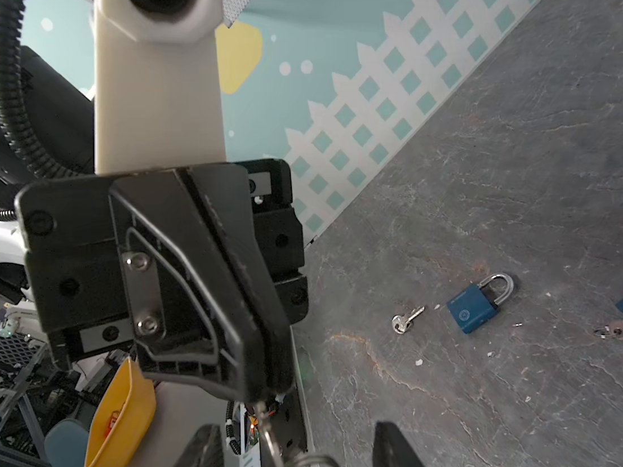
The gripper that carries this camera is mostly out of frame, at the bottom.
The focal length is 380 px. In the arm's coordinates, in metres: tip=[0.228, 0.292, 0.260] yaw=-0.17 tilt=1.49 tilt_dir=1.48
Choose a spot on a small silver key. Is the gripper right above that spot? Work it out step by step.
Small silver key: pixel (399, 323)
Going straight down, the gripper lands at: (294, 451)
Error right in the picture ≈ -0.070 m (measured parallel to the ground, though from here the point appears right of the landing spot)
Error up in the picture ≈ 0.257 m
Picture right, in the arm's axes = (cos(yaw), sin(yaw)) = (cos(-0.17), sin(-0.17)) = (0.986, -0.169)
Picture up, in the arm's axes = (-sin(yaw), cos(yaw)) = (0.169, 0.986)
Move = error right × picture right + error up × picture up = -0.070 × (0.986, -0.169) + 0.257 × (0.169, 0.986) = (-0.026, 0.265) m
New position = tip + move = (0.228, 0.292) + (-0.026, 0.265) = (0.202, 0.557) m
Distance to move = √((-0.026)² + 0.265²) = 0.266 m
Lined up (within 0.02 m)? 0.266 ≥ 0.02, so no
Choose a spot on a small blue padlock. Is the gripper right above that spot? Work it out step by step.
Small blue padlock: pixel (474, 309)
Going straight down, the gripper lands at: (294, 451)
Error right in the picture ≈ 0.012 m
Error up in the picture ≈ 0.210 m
Picture right, in the arm's axes = (cos(yaw), sin(yaw)) = (cos(-0.17), sin(-0.17)) = (0.986, -0.169)
Picture up, in the arm's axes = (-sin(yaw), cos(yaw)) = (0.169, 0.986)
Move = error right × picture right + error up × picture up = 0.012 × (0.986, -0.169) + 0.210 × (0.169, 0.986) = (0.047, 0.205) m
New position = tip + move = (0.228, 0.292) + (0.047, 0.205) = (0.275, 0.497) m
Distance to move = √(0.047² + 0.205²) = 0.210 m
Lined up (within 0.02 m)? 0.210 ≥ 0.02, so no
